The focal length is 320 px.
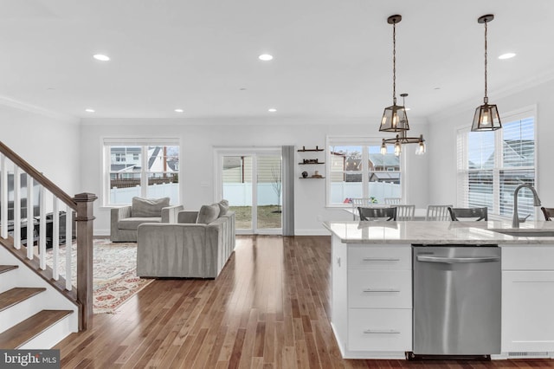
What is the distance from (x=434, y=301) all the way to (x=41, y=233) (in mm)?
3004

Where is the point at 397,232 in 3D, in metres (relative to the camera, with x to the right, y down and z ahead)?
(0.92, 0.37, 2.45)

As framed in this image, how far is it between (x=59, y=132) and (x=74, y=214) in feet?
6.60

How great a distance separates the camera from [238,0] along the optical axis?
2514 millimetres

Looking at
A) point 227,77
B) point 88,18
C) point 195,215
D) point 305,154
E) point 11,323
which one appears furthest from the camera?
point 305,154

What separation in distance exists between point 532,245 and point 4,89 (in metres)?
6.80

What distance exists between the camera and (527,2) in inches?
99.4

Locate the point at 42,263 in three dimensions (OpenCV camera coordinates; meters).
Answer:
(-1.94, 0.66, 2.67)

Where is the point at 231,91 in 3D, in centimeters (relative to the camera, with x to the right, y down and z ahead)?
(-72, -148, 514)

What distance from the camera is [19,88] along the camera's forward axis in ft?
16.2

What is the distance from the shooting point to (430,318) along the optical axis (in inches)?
87.2

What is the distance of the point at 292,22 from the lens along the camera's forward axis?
2.86 meters

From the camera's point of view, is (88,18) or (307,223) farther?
(307,223)

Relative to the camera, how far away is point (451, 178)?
6434mm

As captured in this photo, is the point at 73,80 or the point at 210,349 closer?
the point at 210,349

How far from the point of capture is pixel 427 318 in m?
2.22

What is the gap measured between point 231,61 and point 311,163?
12.6ft

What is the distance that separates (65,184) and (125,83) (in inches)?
140

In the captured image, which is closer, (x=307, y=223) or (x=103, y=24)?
(x=103, y=24)

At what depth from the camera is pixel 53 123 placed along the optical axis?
658 cm

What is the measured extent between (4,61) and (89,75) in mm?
876

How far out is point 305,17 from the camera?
9.14 feet

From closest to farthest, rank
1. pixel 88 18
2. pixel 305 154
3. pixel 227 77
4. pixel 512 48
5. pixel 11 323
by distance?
pixel 11 323 → pixel 88 18 → pixel 512 48 → pixel 227 77 → pixel 305 154
